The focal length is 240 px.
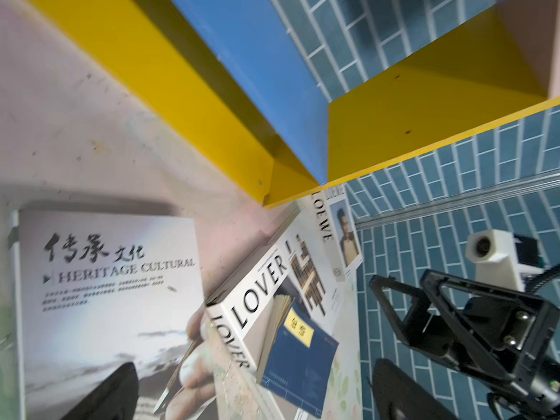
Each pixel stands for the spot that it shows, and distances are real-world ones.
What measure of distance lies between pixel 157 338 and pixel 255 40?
1.167ft

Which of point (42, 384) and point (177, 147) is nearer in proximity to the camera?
point (42, 384)

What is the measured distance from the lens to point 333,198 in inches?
28.75

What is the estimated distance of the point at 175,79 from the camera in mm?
376

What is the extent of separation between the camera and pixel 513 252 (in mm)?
247

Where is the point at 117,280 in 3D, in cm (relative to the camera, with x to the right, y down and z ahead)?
(-15.8, 6.3, 21.2)

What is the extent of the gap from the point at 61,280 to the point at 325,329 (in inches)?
20.28

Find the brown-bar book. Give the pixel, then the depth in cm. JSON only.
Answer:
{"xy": [309, 280], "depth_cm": 54.2}

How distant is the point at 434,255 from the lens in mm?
833

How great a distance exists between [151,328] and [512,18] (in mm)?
559

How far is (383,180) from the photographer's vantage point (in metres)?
0.836

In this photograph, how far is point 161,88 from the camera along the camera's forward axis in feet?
1.151

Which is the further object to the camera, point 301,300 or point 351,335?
point 351,335

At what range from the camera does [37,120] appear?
0.737 ft

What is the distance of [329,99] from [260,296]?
47.3 centimetres

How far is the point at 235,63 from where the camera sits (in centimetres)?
27.9

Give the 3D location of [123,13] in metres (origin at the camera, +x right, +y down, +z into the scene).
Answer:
(-0.215, -0.248, 0.328)

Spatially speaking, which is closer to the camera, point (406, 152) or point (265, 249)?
point (406, 152)
